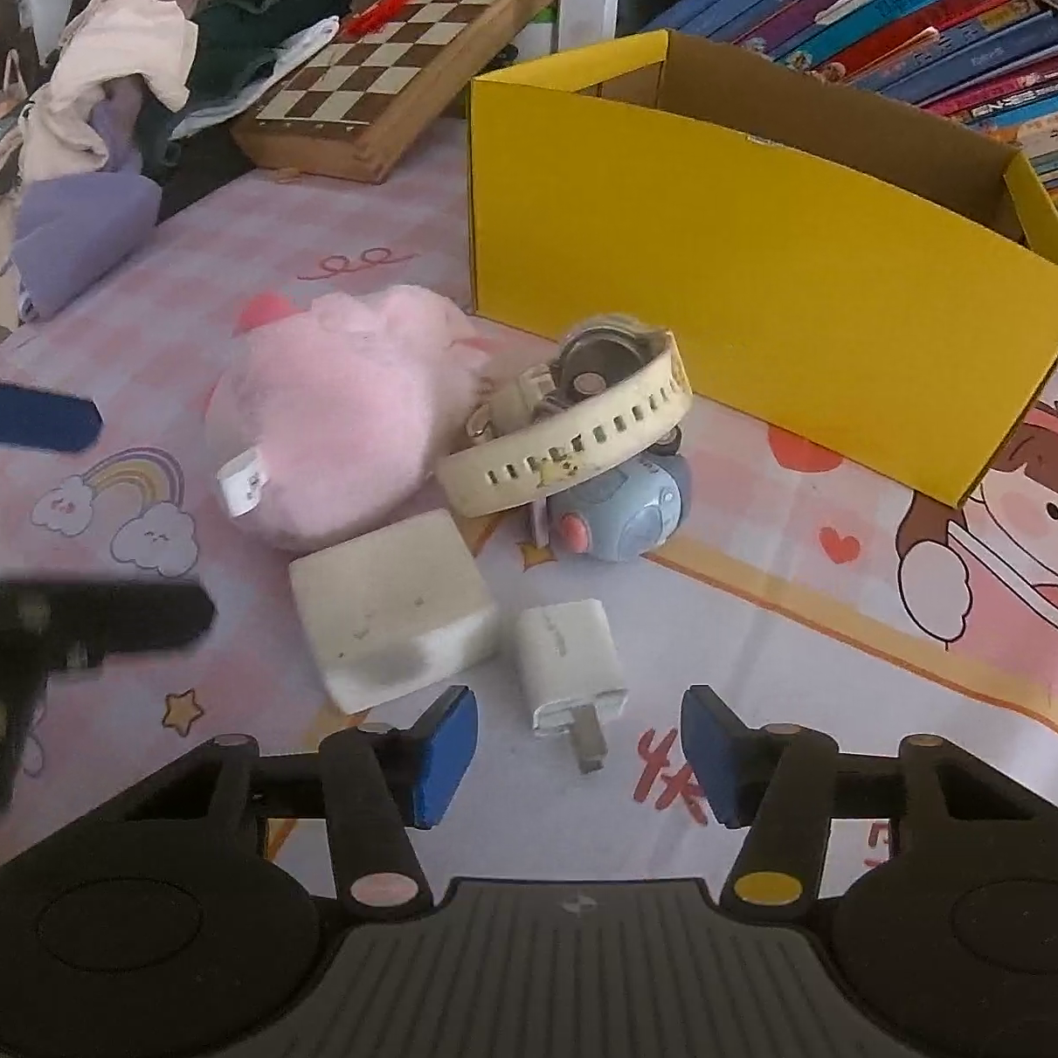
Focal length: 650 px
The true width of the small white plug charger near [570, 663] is 1.0 in.
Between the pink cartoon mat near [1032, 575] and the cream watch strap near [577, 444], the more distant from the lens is the pink cartoon mat.
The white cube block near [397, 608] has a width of 2.1 in.
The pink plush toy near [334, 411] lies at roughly 6.5 in from the camera.
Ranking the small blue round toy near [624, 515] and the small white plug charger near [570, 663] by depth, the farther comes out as the small blue round toy.
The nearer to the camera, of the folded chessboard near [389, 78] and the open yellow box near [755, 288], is the open yellow box.
